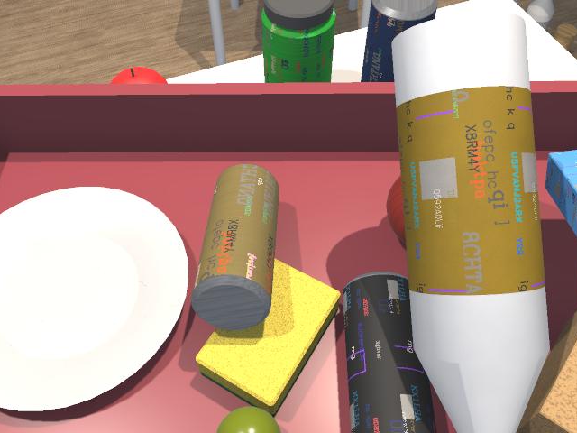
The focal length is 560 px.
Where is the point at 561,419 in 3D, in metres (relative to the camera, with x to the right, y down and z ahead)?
(0.151, 0.112, 0.314)

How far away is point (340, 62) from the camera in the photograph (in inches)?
24.01

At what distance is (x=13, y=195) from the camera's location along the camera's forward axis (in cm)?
50.2

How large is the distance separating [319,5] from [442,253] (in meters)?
0.264

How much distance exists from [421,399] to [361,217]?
0.179 m

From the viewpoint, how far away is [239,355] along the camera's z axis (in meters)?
0.384

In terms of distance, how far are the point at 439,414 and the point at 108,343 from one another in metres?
0.242

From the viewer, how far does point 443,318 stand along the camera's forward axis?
12.20 inches

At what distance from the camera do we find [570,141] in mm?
520

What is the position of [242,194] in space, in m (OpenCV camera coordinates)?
(-0.035, -0.017, 0.420)

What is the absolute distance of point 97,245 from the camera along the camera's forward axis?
46.6 cm

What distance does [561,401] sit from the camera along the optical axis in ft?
1.047

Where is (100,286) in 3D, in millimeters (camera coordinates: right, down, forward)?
(-149, 55, 444)

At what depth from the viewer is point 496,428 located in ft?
1.035

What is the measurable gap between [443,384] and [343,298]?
106 mm

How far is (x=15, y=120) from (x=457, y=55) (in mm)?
386

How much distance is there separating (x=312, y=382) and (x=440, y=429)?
0.302ft

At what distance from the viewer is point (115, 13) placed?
71.19 inches
